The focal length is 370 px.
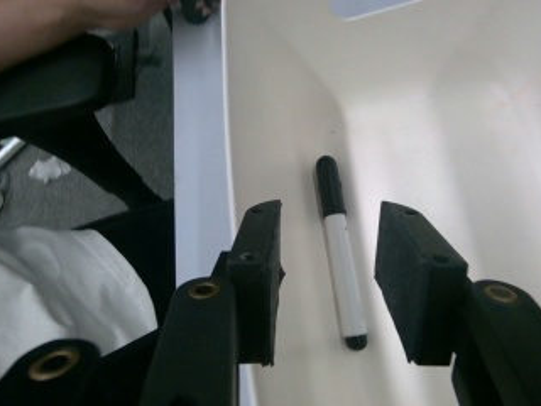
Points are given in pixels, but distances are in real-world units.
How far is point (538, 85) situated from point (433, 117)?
2.62 inches

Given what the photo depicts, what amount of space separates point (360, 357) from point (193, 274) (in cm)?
13.8

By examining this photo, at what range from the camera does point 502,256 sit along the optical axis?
0.730ft

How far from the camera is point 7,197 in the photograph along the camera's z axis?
1.301 m

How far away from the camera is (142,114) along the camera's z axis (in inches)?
49.33

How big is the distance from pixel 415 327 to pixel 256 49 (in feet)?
0.525

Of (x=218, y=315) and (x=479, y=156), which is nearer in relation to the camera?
(x=218, y=315)

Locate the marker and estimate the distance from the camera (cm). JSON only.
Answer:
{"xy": [340, 257], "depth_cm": 23.9}

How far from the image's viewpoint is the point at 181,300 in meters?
0.066

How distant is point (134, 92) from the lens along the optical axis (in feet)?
4.200

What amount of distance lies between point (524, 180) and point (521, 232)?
0.036 metres

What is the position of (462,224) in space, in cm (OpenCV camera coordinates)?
(12.8, 1.4, 23.6)

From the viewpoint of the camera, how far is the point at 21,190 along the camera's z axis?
4.244 feet

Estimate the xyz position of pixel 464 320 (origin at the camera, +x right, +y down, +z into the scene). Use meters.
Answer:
(0.036, 0.022, 0.066)

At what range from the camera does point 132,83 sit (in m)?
1.285

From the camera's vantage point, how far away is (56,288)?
0.396 m

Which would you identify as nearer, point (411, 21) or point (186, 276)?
point (411, 21)

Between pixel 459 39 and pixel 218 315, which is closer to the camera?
pixel 218 315
